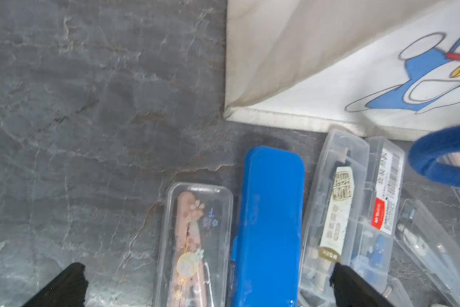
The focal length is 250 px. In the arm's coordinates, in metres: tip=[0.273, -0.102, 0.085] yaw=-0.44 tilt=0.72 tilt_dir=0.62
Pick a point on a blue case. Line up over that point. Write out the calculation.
Blue case: pixel (267, 241)
Going straight down, the gripper lands at: (164, 232)
Error right in the image ~ 0.069 m
Error up in the image ~ -0.008 m
Image right, in the arm's axes = (cos(yaw), sin(yaw)) = (cos(-0.44), sin(-0.44)) = (0.905, -0.426)
Image up, in the arm's axes = (-sin(yaw), cos(yaw)) = (0.426, 0.905)
Move = error right * image right + error up * image up = 0.069 * (0.905, -0.426) + (-0.008) * (0.426, 0.905) = (0.059, -0.037) m
Target = tip + move = (0.273, -0.102) + (0.059, -0.037) = (0.332, -0.139) m
Length of the move = sqrt(0.059**2 + (-0.037)**2) = 0.070 m
Lined up to begin with (within 0.02 m)? 0.070 >= 0.02, so no
